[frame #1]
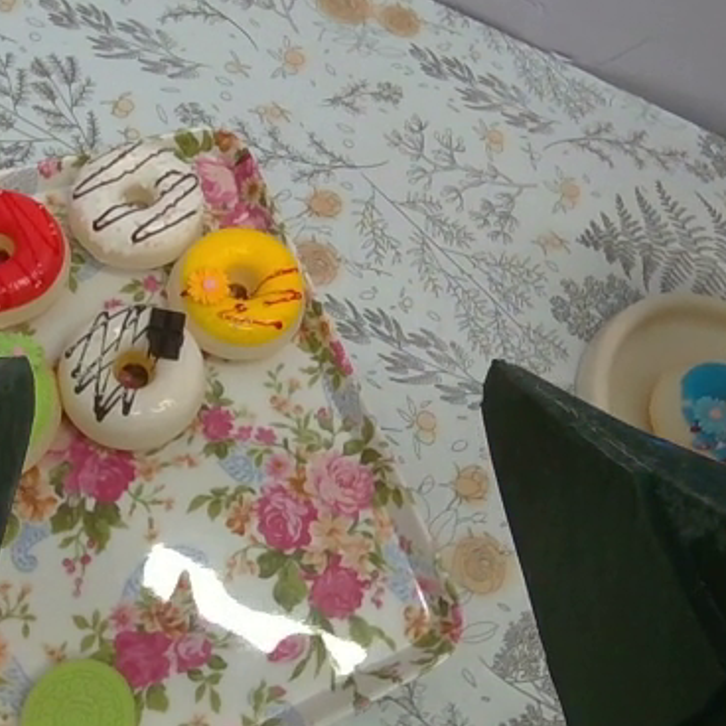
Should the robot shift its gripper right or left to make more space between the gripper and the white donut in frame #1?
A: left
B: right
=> B
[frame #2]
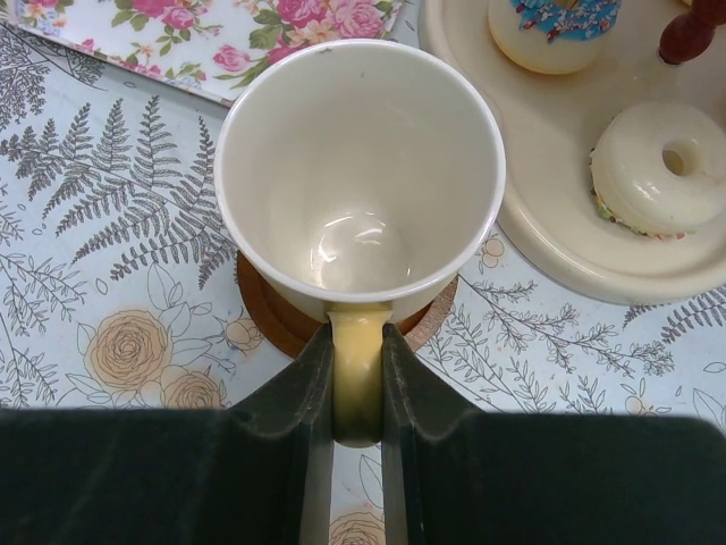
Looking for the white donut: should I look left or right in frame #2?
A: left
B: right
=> B
